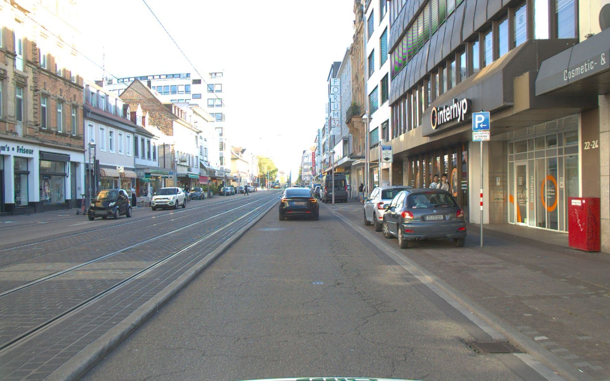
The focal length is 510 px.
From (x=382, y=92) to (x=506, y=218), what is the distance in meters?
22.1

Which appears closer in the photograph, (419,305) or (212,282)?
(419,305)

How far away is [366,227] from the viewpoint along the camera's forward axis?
19.1m

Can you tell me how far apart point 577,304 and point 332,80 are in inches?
2638

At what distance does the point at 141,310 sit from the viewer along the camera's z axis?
19.9ft

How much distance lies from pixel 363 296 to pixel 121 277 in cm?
393

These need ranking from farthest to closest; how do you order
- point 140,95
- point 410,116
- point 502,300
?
point 140,95 → point 410,116 → point 502,300

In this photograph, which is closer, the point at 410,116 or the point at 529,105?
the point at 529,105

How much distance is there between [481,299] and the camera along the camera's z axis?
7.03m

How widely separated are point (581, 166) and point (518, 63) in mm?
2710

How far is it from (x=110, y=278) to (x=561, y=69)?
29.1 feet

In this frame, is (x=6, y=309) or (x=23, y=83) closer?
(x=6, y=309)

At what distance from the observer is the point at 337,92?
71690 millimetres

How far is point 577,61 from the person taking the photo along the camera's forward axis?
9.12m

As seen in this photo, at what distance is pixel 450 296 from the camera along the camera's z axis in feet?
24.7

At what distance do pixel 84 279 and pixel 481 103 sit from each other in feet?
31.9

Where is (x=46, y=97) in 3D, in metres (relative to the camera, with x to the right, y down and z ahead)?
(-17.61, -5.75, 34.29)

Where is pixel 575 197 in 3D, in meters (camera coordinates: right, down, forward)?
(5.96, 0.23, 11.52)

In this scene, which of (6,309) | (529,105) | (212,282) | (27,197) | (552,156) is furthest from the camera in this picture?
(27,197)

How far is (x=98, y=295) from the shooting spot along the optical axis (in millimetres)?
7104

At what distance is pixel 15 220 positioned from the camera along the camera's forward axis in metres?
26.7

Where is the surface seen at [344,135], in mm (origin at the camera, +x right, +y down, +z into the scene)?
(4574, -6637, 68795)

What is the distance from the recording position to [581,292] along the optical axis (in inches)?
282
